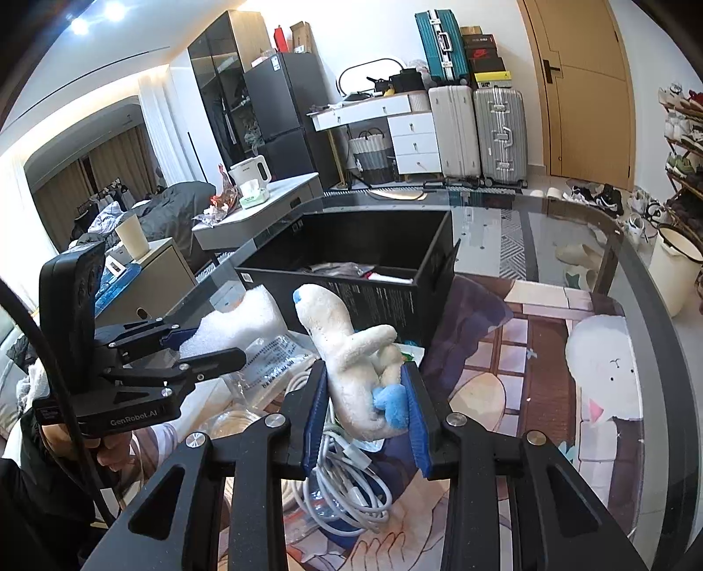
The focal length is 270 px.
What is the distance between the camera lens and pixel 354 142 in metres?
1.99

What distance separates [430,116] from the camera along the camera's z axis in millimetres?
1539

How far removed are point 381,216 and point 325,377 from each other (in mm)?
200

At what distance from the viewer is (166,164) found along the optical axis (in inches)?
95.22

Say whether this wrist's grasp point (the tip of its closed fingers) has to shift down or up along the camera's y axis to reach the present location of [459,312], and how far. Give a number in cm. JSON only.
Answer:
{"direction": "up", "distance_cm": 2.9}

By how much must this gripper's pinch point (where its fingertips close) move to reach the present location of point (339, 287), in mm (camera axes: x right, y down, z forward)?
(-19, -49, 58)

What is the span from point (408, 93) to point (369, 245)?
6.187ft

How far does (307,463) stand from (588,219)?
1.750ft

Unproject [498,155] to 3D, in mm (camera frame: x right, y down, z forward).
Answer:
(922, -1023, 1484)

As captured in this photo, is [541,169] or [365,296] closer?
[365,296]

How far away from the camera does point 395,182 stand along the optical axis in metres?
2.08

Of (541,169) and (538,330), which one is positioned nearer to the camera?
(538,330)

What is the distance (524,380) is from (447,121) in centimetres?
192.9

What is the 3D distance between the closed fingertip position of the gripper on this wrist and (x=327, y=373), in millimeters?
22

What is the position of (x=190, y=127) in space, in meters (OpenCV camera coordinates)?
(-2.182, -2.207, 2.285)

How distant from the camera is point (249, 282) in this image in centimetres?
23.9

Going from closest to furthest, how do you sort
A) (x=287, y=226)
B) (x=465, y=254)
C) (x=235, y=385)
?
1. (x=235, y=385)
2. (x=287, y=226)
3. (x=465, y=254)

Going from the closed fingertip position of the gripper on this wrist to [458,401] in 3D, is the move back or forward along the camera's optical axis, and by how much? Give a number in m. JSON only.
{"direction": "forward", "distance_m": 0.042}

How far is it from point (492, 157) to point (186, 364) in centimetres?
200.8

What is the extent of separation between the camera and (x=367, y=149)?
6.384 feet

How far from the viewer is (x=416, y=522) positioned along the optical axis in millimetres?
114

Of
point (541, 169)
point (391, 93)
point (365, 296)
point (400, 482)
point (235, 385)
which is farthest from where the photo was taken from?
point (541, 169)

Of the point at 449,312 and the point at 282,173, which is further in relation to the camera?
the point at 282,173

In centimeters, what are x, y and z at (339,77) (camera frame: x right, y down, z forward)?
(-22.8, -207.0, 179.9)

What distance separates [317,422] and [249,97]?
2.88 m

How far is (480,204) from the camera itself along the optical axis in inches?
17.52

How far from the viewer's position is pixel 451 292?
25.8cm
